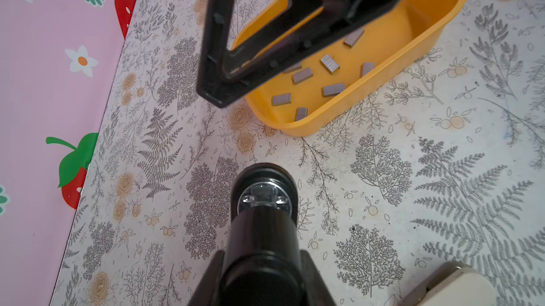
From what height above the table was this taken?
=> approximately 281 mm
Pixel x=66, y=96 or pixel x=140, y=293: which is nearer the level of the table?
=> pixel x=140, y=293
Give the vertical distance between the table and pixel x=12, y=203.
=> approximately 80 mm
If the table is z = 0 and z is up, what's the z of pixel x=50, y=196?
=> approximately 31 mm
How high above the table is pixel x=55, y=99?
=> approximately 73 mm
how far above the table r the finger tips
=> approximately 184 mm
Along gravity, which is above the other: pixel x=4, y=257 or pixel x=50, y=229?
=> pixel x=4, y=257
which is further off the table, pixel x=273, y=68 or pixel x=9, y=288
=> pixel x=273, y=68
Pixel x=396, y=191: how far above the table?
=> approximately 0 mm
